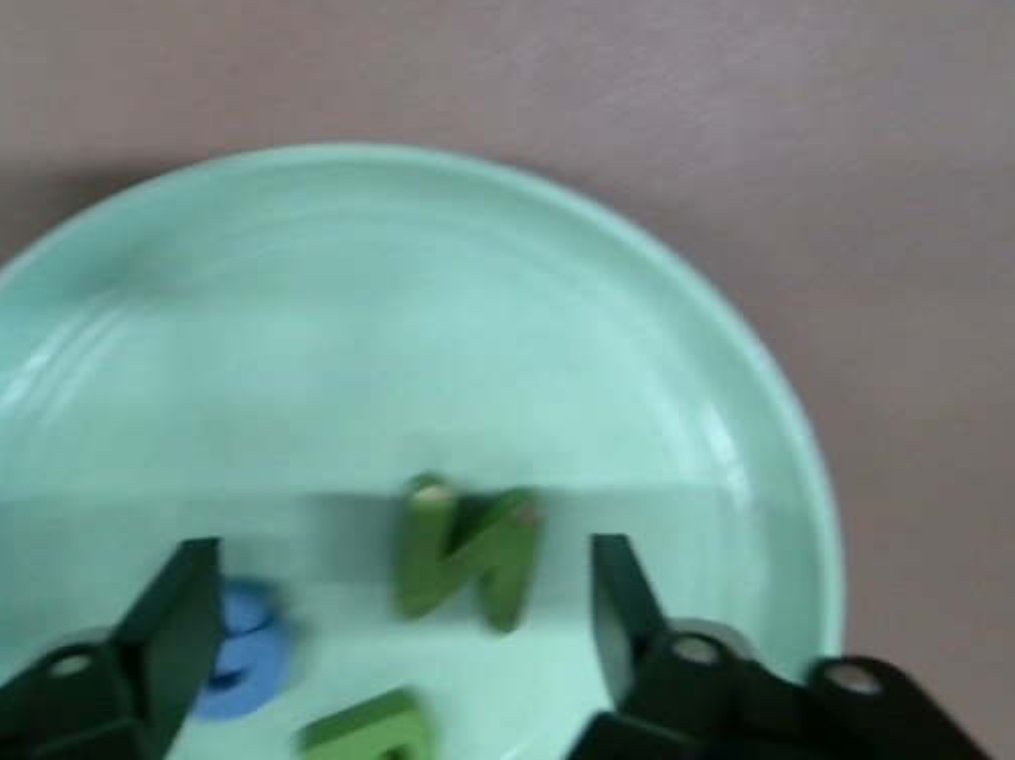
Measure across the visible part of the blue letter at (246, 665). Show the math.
Real size ≈ 3.0 cm
Opposite edges: (233, 718), (267, 587)
Size in the image = √((267 - 233)² + (718 - 587)²) = 135 px
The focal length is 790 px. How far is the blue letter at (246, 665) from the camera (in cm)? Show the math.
Depth = focal length · real size / size in the image = 790 · 3.0 / 135 = 17.6 cm
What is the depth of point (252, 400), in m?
0.169
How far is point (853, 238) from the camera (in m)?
0.172
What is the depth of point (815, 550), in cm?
15.8
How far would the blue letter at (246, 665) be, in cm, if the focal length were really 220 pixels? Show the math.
Depth = focal length · real size / size in the image = 220 · 3.0 / 135 = 4.9 cm
